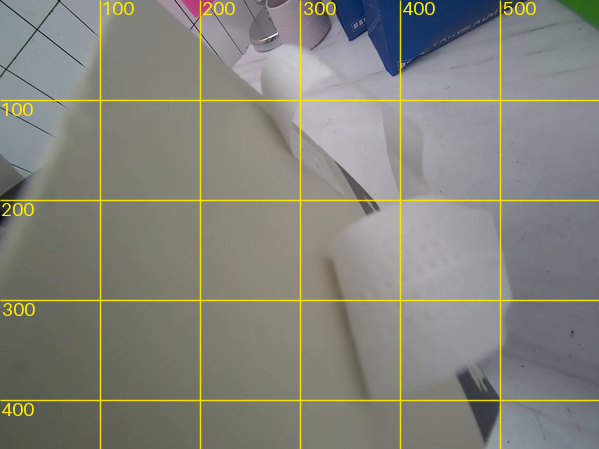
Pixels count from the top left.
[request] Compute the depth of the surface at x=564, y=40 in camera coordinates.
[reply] Its depth is about 0.269 m.
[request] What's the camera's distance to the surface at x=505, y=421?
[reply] Somewhere near 0.185 m.
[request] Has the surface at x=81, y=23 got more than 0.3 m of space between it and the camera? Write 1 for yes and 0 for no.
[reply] 1
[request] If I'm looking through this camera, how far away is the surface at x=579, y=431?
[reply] Close to 0.166 m.
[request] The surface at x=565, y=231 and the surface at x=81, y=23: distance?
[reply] Somewhere around 0.771 m.
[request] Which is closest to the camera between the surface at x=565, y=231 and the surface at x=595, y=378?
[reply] the surface at x=595, y=378
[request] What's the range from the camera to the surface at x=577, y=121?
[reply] It's 0.235 m away.
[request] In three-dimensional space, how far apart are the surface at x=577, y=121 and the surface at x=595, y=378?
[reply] It's about 0.217 m.
